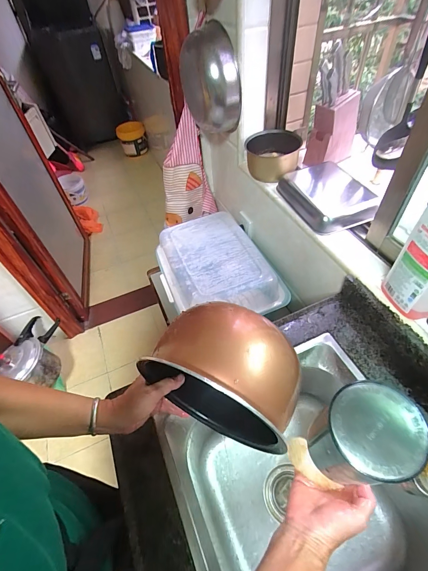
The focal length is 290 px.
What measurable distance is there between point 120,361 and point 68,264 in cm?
104.8

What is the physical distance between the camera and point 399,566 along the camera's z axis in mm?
508

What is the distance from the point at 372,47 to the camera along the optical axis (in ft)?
3.066

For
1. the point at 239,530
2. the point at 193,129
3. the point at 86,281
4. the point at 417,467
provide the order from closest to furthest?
the point at 417,467 < the point at 239,530 < the point at 193,129 < the point at 86,281

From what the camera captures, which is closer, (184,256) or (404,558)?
(404,558)

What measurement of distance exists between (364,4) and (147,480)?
127.5cm

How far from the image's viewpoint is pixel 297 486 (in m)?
0.427

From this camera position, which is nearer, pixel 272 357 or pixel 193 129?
pixel 272 357

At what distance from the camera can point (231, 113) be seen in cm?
89.1

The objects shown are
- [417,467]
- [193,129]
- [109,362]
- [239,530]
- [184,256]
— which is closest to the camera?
[417,467]

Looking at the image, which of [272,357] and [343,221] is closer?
[272,357]

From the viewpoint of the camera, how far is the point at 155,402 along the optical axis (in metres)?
0.447

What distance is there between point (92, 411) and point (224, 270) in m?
0.520

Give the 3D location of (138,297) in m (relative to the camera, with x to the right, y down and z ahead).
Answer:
(-0.463, 0.074, 1.786)

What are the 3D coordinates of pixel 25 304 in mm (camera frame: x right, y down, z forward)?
(-886, 88, 1369)

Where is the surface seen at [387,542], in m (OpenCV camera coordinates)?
(0.324, 0.479, 0.543)

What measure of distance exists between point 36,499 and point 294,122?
1.106 meters

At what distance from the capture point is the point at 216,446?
66.1 cm

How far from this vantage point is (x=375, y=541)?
552 mm

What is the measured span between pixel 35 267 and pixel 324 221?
4.019 ft

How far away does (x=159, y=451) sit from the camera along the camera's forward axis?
0.509m

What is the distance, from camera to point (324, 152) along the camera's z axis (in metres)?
0.901

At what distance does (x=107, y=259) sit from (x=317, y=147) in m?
1.678
